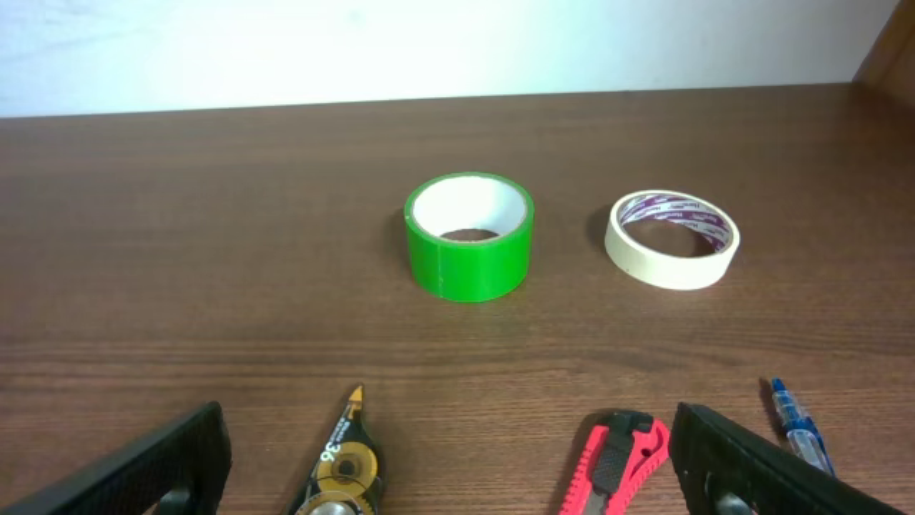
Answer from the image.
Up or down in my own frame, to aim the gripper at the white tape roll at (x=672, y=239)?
For pointing at the white tape roll at (x=672, y=239), the required vertical shift in the gripper's frame is down.
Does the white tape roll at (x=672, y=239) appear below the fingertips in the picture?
No.
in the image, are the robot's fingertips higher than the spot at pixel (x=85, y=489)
Yes.
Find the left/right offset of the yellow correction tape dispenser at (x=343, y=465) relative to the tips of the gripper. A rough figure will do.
The side-to-side move that centers the gripper on the yellow correction tape dispenser at (x=343, y=465) is 0.05m left.
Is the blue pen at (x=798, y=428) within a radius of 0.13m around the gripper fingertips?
No.
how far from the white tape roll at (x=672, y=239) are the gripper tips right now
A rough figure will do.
Right now, the white tape roll at (x=672, y=239) is 0.33m from the gripper tips.
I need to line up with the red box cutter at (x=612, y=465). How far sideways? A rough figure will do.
For the fingers to line up with the red box cutter at (x=612, y=465), the hand should shift 0.08m right.
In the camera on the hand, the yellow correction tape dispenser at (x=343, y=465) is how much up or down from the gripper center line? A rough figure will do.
In end-effector coordinates, the vertical delta from the gripper's pointing axis to the yellow correction tape dispenser at (x=343, y=465) is 0.11m down.
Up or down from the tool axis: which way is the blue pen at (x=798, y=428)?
To aim directly at the blue pen at (x=798, y=428), the end effector must shift, in its own frame, down.
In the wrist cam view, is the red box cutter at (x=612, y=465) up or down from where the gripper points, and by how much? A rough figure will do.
The end-effector-frame vertical offset from the gripper line to the red box cutter at (x=612, y=465) comes out to 0.11m down.
